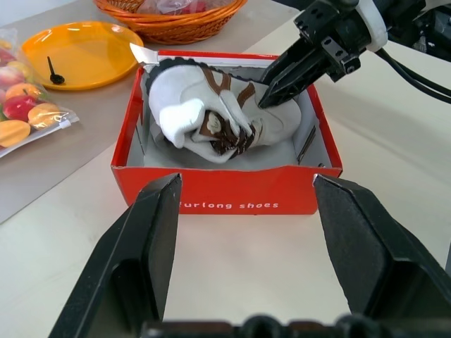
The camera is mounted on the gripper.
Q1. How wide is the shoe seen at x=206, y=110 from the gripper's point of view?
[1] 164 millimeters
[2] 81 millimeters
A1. 2

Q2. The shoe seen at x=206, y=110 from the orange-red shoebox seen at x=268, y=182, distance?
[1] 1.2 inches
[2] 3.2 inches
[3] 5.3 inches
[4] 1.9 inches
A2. 2

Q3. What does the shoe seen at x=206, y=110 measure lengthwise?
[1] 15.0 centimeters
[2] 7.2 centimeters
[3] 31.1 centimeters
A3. 1

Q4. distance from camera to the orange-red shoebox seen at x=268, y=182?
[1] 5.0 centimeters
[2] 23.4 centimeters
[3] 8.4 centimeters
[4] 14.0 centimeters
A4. 2

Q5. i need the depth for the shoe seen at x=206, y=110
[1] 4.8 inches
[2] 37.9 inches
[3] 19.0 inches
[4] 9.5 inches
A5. 4

